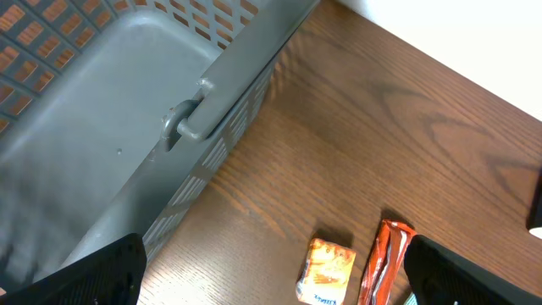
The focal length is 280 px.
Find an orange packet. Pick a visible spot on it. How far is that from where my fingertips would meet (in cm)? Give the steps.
Where the fingertips would meet: at (270, 250), depth ≈ 9.5 cm
Orange packet: at (323, 283), depth ≈ 32.1 cm
Ahead = object depth - fingertip depth = 32.1 - 9.5 = 22.6 cm
Right of the fingertips ≈ 5.9 cm
Down from the fingertips ≈ 11.9 cm
Distance = √(ahead² + right² + down²) = √(22.6² + 5.9² + 11.9²) = 26.2 cm
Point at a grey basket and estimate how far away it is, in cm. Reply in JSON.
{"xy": [130, 102], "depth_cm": 33.4}
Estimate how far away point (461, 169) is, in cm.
39.1
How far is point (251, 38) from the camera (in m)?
0.162
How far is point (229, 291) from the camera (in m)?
0.343
